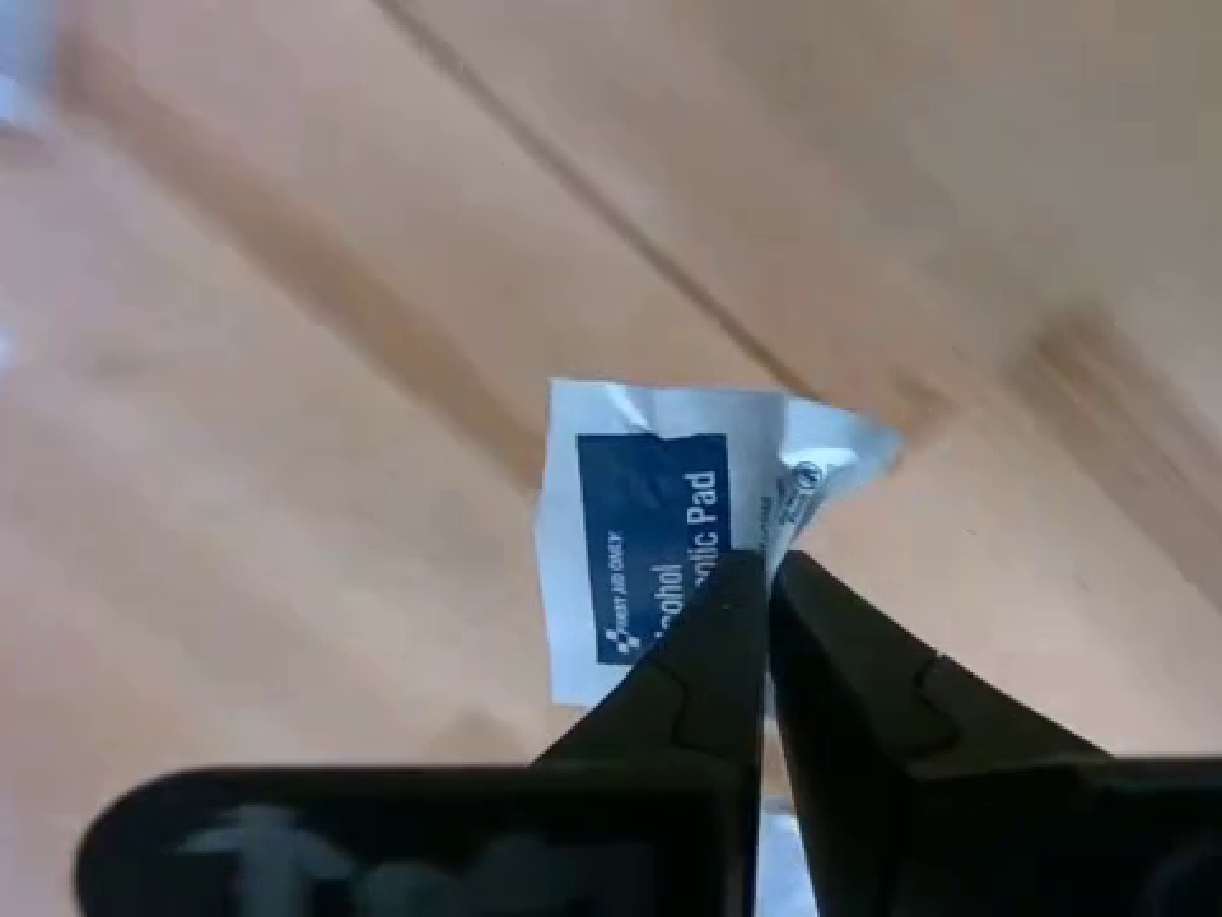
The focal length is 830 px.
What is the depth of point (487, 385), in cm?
13.9
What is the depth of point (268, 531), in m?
0.152
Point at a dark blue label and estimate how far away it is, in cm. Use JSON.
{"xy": [653, 480], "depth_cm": 14.0}
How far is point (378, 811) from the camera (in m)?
0.034
